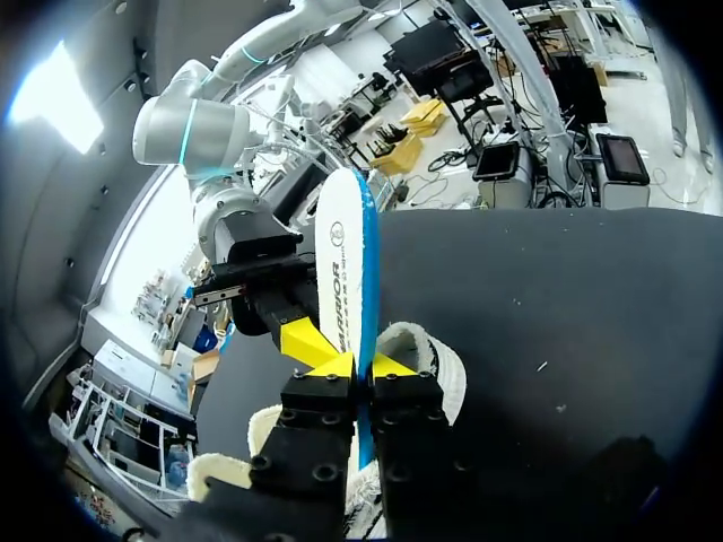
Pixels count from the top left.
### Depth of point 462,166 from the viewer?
160.2 centimeters

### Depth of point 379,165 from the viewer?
212.3 centimeters

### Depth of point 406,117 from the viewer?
230.1 centimeters

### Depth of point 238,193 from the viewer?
23.4 centimeters

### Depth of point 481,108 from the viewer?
158.2 centimeters

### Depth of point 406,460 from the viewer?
5.3 centimeters

